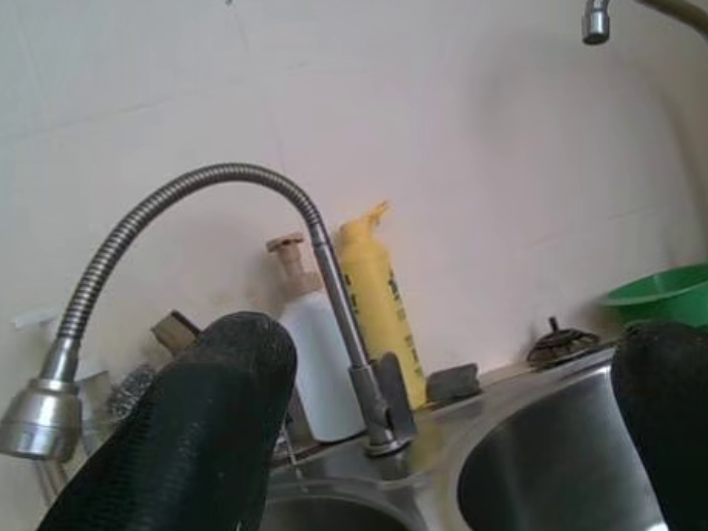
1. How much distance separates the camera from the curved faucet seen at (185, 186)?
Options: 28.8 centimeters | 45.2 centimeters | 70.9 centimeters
45.2 centimeters
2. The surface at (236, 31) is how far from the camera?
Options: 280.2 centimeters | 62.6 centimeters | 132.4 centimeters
62.6 centimeters
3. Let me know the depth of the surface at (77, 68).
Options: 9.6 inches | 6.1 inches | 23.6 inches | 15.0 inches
23.6 inches
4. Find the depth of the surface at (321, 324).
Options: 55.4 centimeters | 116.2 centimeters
55.4 centimeters
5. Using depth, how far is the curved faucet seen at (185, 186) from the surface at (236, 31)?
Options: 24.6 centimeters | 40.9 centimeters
24.6 centimeters
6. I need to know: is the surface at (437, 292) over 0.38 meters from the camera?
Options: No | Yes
Yes
